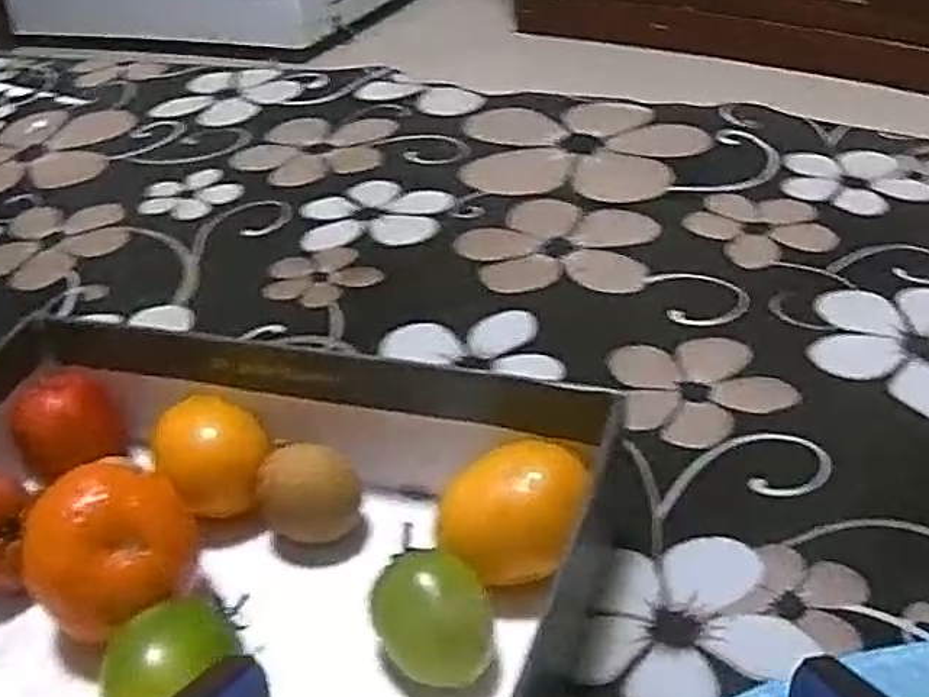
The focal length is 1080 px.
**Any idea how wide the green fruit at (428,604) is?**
The green fruit at (428,604) is approximately 2.6 cm in width.

